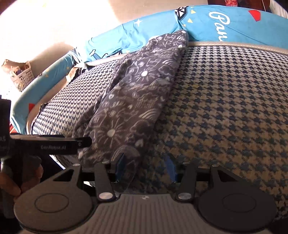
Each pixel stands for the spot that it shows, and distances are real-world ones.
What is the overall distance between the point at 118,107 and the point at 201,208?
0.779 ft

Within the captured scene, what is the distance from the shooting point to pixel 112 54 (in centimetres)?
62.3

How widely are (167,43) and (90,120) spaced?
36.2 centimetres

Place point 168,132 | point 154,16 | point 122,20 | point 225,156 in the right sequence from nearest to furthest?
1. point 225,156
2. point 168,132
3. point 154,16
4. point 122,20

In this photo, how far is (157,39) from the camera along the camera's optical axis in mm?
408

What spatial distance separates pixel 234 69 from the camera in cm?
27.7

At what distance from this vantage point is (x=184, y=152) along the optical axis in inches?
7.42

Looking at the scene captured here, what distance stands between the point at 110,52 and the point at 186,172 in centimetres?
72.3

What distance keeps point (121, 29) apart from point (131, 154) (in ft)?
2.06

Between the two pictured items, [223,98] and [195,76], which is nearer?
[223,98]

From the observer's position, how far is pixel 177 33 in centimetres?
38.9

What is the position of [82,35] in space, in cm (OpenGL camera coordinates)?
(-49.0, 69.9, -79.2)

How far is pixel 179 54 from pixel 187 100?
0.593ft

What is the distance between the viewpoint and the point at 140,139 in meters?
0.20

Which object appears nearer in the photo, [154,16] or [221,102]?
[221,102]

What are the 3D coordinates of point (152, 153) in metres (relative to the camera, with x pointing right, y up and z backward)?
(0.011, -0.045, -0.206)

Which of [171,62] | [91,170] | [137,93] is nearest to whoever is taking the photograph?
[91,170]

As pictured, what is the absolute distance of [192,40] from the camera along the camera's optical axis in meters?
0.44

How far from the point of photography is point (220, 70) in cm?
29.6

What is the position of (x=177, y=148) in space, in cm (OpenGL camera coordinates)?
(4.9, -3.5, -19.7)

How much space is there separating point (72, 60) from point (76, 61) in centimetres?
3.1

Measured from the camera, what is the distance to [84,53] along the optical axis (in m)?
0.69

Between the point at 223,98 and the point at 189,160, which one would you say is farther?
the point at 223,98
